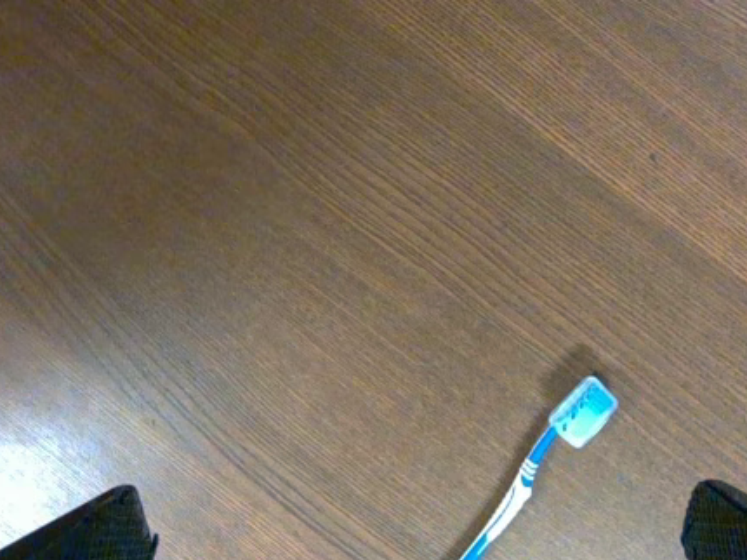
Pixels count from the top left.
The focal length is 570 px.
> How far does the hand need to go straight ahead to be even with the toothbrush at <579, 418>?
About 7.4in
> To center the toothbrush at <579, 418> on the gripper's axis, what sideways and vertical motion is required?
3.4in to the right / 4.7in down
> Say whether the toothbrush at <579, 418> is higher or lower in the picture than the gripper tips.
Higher
